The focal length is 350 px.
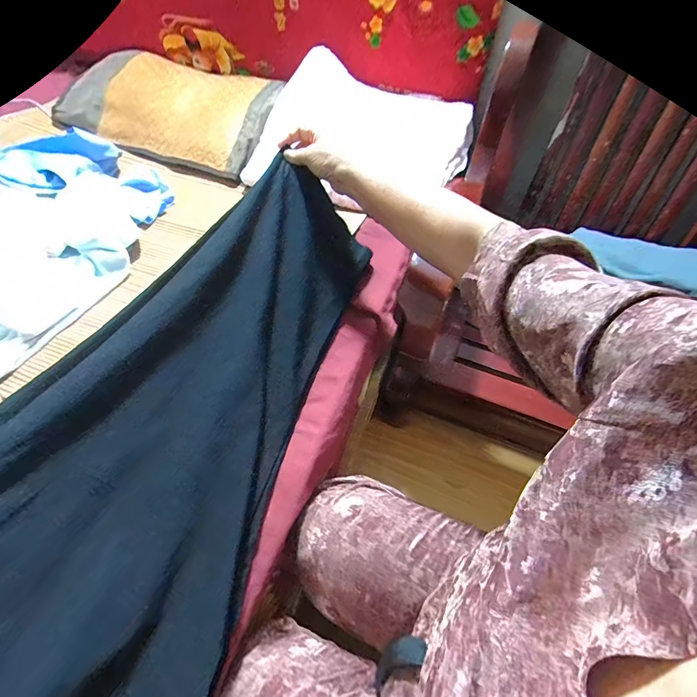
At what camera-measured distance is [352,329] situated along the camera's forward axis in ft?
1.850

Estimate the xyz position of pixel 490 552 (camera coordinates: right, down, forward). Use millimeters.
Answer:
(116, 166, 284)

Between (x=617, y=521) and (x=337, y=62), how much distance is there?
1013 millimetres

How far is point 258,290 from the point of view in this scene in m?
0.467

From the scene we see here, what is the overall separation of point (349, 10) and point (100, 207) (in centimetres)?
69.3

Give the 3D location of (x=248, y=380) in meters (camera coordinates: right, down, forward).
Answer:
(-0.124, 0.039, 0.431)

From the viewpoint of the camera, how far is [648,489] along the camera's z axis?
7.35 inches

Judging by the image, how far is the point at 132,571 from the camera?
31.3 centimetres

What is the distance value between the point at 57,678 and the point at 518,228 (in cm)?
53.9

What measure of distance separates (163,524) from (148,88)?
1.066 metres

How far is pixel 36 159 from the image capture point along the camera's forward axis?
25.83 inches

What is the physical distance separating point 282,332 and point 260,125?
0.612 meters

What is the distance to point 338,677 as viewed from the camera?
373mm

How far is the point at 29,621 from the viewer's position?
0.266 meters

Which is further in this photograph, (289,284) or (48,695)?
(289,284)

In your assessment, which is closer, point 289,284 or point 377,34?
point 289,284

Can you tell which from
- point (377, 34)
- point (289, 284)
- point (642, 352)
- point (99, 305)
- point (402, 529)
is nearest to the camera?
point (642, 352)

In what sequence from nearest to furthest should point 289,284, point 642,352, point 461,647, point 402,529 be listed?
point 642,352 < point 461,647 < point 402,529 < point 289,284

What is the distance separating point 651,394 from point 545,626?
0.140m

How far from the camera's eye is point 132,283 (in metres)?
0.614

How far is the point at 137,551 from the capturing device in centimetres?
32.0

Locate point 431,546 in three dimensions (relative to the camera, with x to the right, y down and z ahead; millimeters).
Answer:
(103, 247, 433)

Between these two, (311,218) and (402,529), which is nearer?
(402,529)
